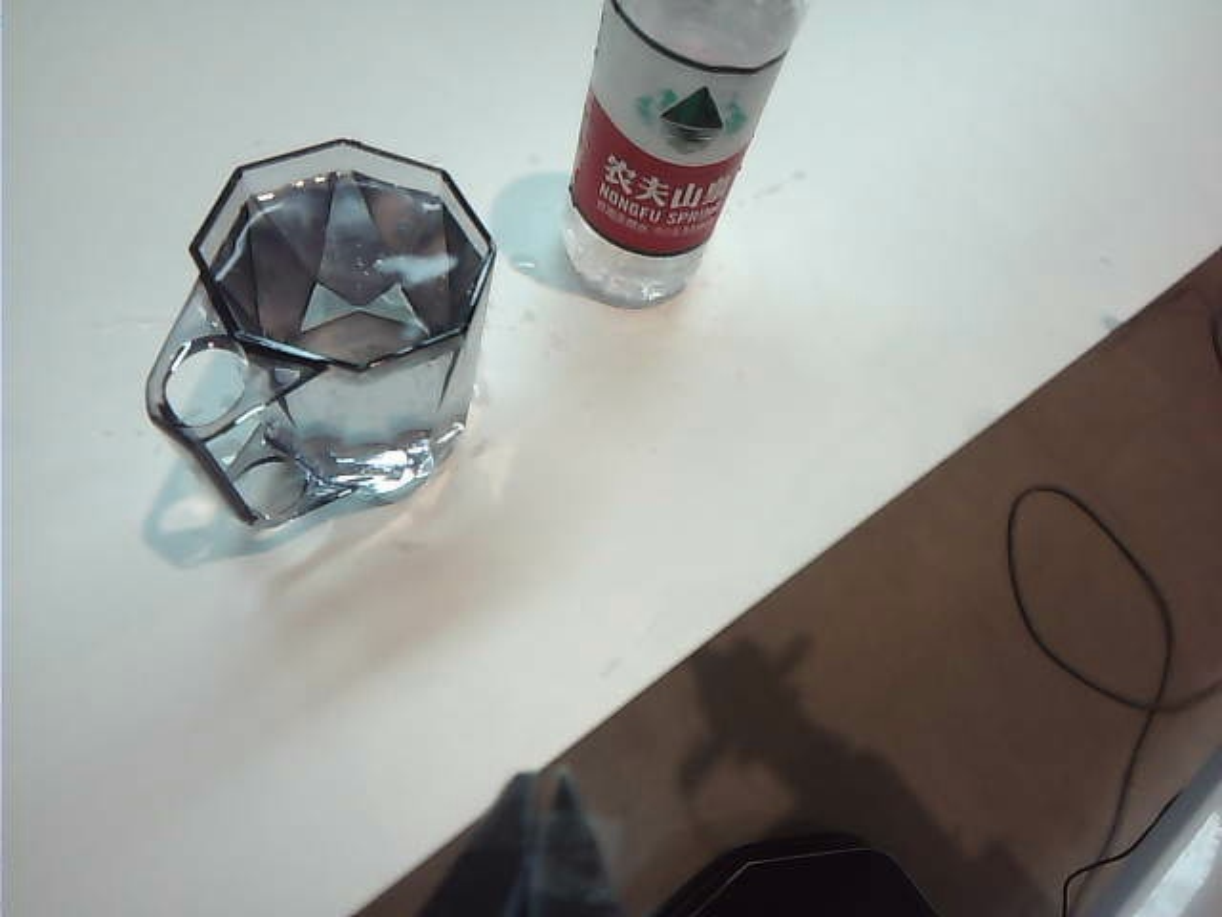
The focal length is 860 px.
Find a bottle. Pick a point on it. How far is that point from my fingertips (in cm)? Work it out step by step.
Where the fingertips would meet: pixel (542, 808), depth ≈ 9.5 cm
Bottle: pixel (684, 67), depth ≈ 28.4 cm
Forward = object depth - fingertip depth = 28.4 - 9.5 = 18.9 cm
Right of the fingertips ≈ 2.8 cm
Down from the fingertips ≈ -16.6 cm
Straight-line distance = √(forward² + right² + down²) = √(18.9² + 2.8² + (-16.6)²) = 25.3 cm
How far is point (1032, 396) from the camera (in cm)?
41.5
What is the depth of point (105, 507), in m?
0.298
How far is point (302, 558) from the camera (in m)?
0.304
